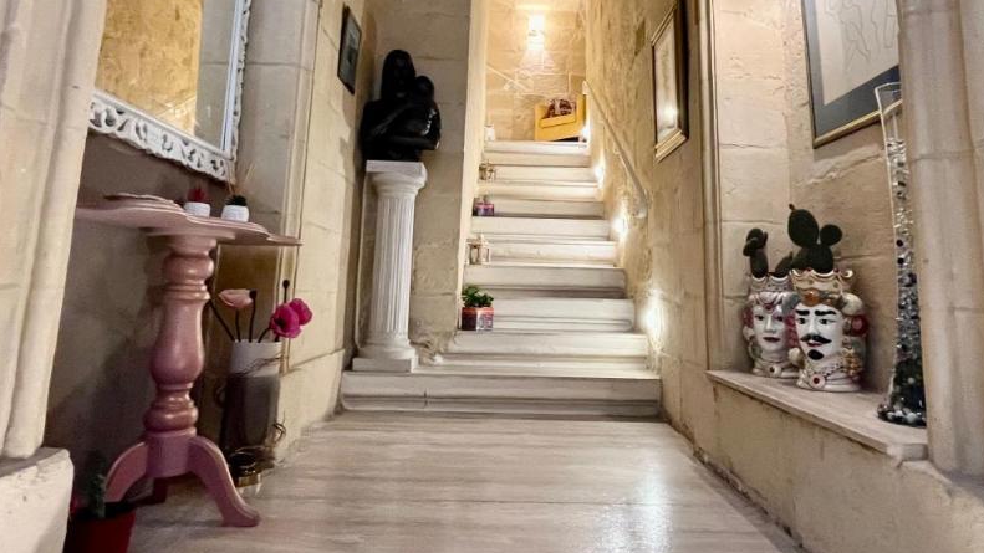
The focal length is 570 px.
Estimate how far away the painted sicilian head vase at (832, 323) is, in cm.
167.9
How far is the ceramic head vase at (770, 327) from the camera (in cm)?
186.0
